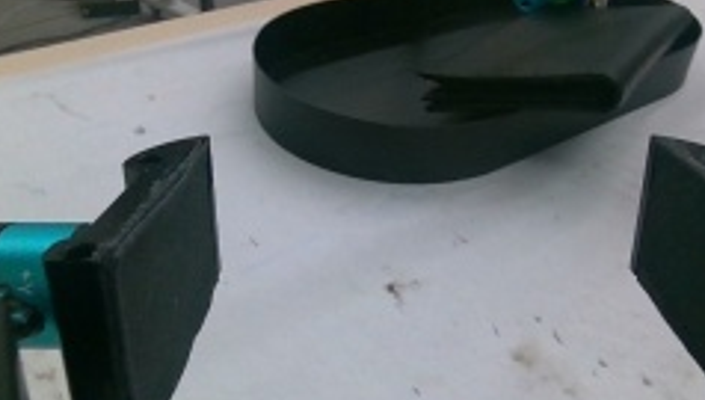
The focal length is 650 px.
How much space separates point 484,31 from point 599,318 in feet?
0.86

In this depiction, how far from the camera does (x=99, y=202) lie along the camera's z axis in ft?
0.88

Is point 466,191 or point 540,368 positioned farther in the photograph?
point 466,191

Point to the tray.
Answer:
(336, 114)

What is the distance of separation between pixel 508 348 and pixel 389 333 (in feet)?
0.13

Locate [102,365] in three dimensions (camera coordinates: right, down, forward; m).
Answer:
(-0.028, 0.018, 0.073)

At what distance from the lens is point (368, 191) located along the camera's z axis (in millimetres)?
282

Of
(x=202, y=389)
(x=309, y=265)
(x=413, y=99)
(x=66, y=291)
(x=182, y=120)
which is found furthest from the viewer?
(x=413, y=99)

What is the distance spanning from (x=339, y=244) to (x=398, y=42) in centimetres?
19.6

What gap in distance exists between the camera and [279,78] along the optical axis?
1.166ft

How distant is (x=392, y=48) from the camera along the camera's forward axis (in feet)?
1.31

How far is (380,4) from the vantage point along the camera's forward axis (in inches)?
15.76

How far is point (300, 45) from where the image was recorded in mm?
375

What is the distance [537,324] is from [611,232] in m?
0.07

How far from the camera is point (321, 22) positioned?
0.38 m

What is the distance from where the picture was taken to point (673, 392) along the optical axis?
20.2 centimetres

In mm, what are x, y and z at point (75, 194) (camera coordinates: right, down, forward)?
(-116, -3, 272)

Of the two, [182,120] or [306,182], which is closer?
[306,182]
